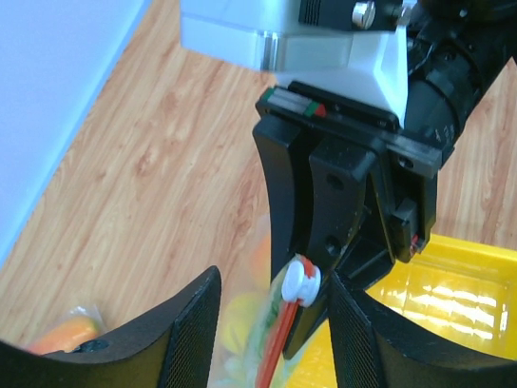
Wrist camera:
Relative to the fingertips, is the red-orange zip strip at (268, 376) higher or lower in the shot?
lower
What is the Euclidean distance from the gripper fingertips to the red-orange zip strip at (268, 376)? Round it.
4 centimeters
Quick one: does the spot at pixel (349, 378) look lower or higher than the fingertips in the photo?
lower
